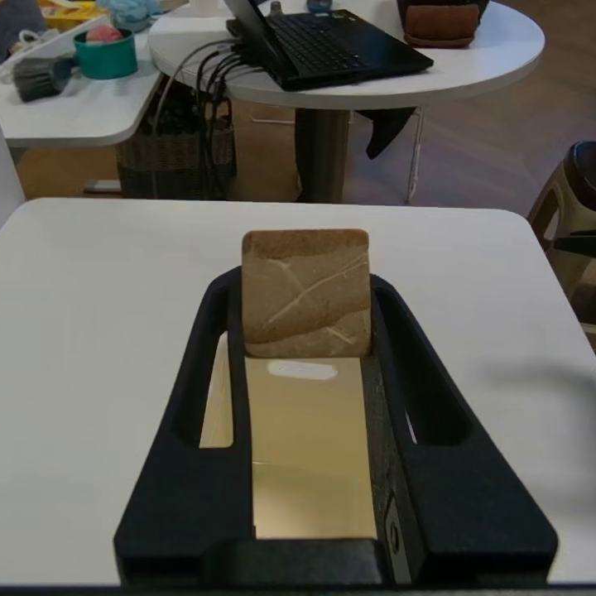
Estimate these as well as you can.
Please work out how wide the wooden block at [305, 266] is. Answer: 2.6 cm
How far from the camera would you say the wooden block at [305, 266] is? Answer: 11.1 cm
